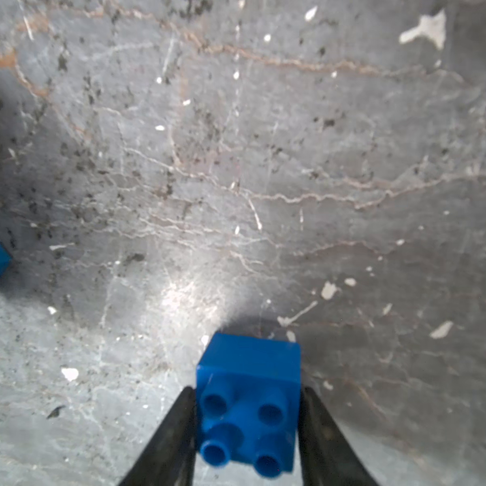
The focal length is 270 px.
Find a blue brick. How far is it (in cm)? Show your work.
Pixel: (247, 385)
Opposite edges: (197, 401), (298, 410)
Apparent size = sqrt((298 - 197)**2 + (410 - 401)**2) = 101 px
True size ~ 3.0 cm
Distance from the camera = focal length * true size / apparent size = 270 * 3.0 / 101 = 8.0 cm
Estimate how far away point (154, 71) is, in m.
0.086
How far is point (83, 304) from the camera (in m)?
0.109
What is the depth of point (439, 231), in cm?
8.1
